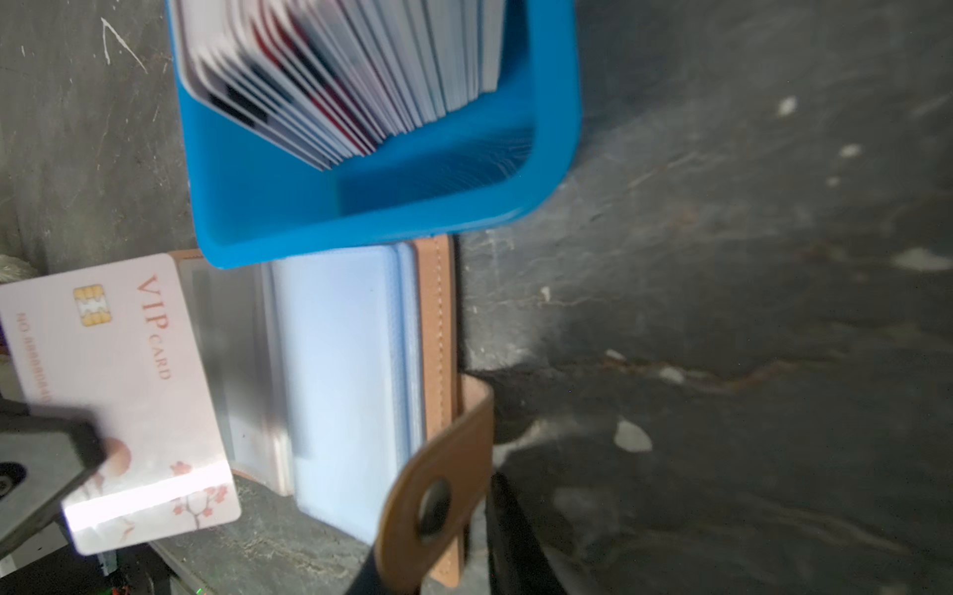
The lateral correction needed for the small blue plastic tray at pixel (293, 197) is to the left.
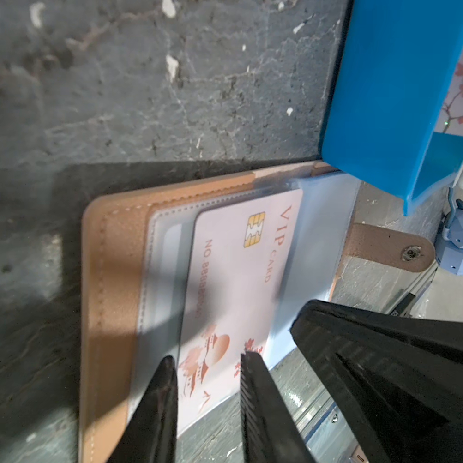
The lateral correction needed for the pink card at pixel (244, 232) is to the right.
